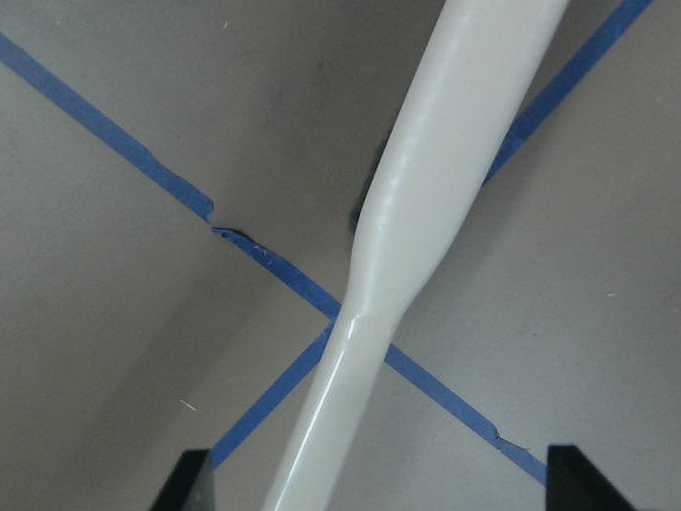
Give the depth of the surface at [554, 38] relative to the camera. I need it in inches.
The depth is 9.2 inches.
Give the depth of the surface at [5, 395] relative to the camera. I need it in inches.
The depth is 11.1 inches.
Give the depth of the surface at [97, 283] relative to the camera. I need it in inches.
The depth is 10.4 inches.
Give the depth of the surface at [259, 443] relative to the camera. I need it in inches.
The depth is 11.6 inches.
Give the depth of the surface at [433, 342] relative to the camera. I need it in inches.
The depth is 11.0 inches.
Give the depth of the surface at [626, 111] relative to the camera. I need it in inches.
The depth is 9.6 inches.
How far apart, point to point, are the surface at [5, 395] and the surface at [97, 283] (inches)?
Somewhere around 3.3 inches.
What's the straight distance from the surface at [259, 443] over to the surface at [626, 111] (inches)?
Approximately 9.6 inches.
